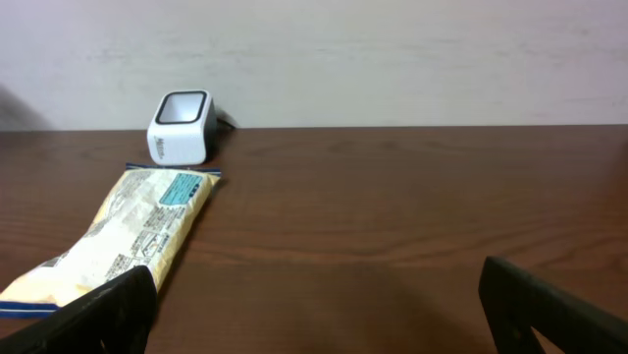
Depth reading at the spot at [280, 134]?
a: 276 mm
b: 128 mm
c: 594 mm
c
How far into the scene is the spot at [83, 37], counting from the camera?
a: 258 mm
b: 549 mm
b
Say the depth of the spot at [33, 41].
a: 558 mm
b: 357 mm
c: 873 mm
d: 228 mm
a
